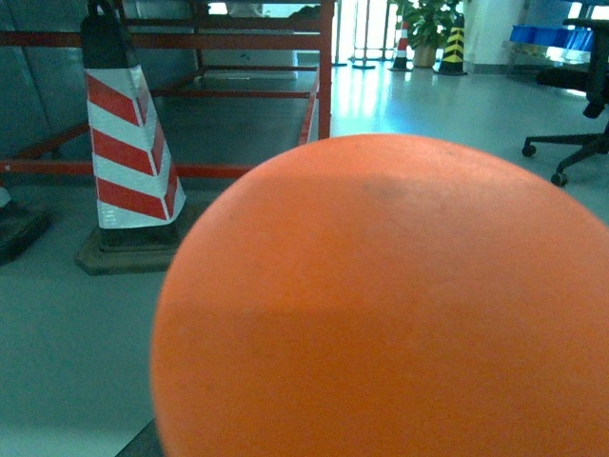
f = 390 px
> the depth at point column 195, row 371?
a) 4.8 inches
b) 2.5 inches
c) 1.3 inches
b) 2.5 inches
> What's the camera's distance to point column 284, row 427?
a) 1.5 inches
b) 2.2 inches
b) 2.2 inches
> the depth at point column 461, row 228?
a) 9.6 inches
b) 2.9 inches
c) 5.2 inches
b) 2.9 inches
